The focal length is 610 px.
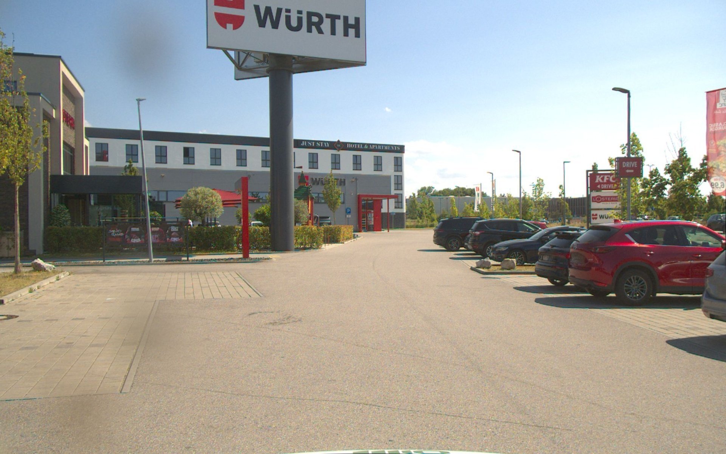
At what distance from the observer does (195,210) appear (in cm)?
3138

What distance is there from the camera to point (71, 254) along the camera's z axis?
90.8 feet

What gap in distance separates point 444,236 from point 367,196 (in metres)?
41.6

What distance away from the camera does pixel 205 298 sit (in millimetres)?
13195

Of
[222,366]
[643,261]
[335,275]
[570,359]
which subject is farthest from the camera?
[335,275]

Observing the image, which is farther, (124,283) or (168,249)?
(168,249)

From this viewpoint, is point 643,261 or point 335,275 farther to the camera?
point 335,275

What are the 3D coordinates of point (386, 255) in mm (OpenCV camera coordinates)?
(802, 1439, 28510)

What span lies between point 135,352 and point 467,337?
4.34m

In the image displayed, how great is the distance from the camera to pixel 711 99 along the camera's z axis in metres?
23.5

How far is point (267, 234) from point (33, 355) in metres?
25.6

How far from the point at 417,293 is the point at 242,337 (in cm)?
626

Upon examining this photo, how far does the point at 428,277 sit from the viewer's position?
714 inches

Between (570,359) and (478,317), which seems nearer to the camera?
(570,359)

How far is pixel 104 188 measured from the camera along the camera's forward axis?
31778 millimetres

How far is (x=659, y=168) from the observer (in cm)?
2547

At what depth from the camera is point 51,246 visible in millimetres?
28090

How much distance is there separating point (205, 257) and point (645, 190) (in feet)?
72.2

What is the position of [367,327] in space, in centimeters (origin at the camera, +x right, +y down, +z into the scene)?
(-2, 153, 943)

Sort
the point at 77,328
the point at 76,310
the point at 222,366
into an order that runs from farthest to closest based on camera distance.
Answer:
the point at 76,310
the point at 77,328
the point at 222,366

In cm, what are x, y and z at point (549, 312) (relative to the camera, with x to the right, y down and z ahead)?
(325, 153, 1100)

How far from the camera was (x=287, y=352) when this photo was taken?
7452 millimetres

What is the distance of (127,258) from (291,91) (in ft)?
36.7
